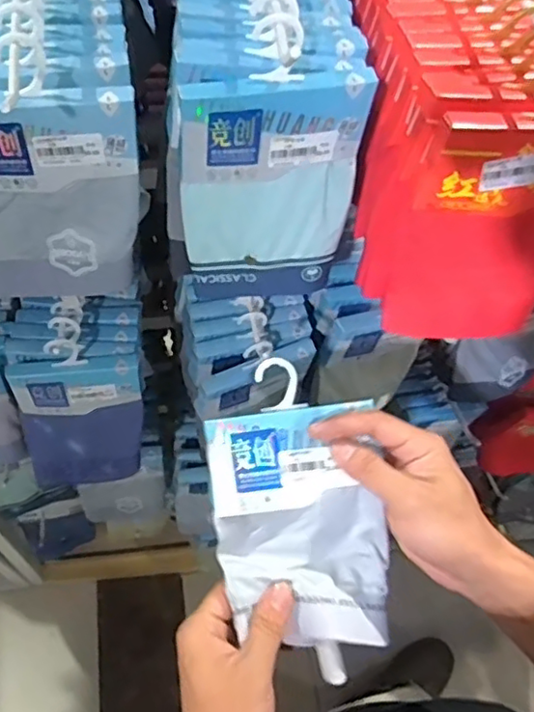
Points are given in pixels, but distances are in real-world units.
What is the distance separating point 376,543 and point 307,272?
204mm

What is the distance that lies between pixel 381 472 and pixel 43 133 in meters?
0.311

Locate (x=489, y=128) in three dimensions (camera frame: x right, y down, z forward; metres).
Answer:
(0.130, -0.137, 0.382)

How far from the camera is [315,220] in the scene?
456mm

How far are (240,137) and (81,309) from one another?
271 millimetres

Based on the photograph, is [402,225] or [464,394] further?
[464,394]

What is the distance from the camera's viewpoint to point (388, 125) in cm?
46.4

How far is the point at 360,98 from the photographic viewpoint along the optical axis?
1.268 ft

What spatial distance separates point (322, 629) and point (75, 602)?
125.6 cm

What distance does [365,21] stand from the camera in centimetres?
49.3

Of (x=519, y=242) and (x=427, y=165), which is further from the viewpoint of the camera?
(x=519, y=242)

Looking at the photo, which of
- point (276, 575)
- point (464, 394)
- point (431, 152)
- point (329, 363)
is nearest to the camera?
point (431, 152)

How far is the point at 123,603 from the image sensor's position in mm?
1534

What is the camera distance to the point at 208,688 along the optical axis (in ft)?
1.319

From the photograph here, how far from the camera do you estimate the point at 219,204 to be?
428mm

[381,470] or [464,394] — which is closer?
[381,470]

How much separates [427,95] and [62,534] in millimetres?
1051

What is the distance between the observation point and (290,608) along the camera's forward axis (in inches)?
16.99

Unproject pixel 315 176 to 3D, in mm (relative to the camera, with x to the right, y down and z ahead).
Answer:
(32, -127, 429)

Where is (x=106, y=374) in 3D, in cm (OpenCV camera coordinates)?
(-15.3, 1.7, 56.2)

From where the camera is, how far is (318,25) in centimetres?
42.1

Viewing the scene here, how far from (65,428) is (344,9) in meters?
0.461

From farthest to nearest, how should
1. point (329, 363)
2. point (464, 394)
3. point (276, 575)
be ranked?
point (464, 394), point (329, 363), point (276, 575)
